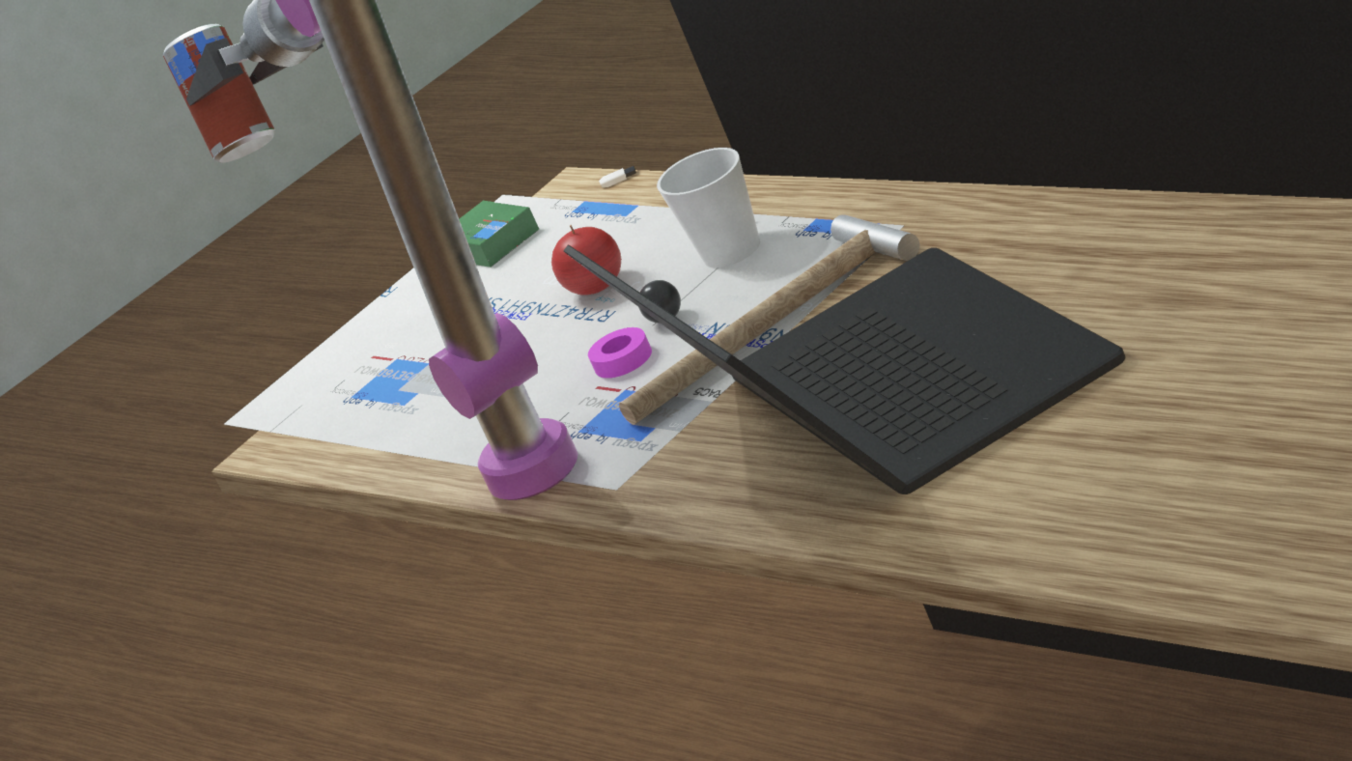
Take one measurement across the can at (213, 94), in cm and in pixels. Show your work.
True size ≈ 6.5 cm
Edge pixels: (188, 107), (249, 78)
Size in pixels = √((249 − 188)² + (107 − 78)²) = 68 px
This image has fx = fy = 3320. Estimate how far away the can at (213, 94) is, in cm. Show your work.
Distance = focal length × true size ÷ size in pixels = 3320 × 6.5 ÷ 68 = 317.4 cm
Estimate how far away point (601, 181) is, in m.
3.61
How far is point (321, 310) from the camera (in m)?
5.80
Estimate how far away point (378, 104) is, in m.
2.85
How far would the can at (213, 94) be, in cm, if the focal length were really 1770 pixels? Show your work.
Distance = focal length × true size ÷ size in pixels = 1770 × 6.5 ÷ 68 = 169.2 cm
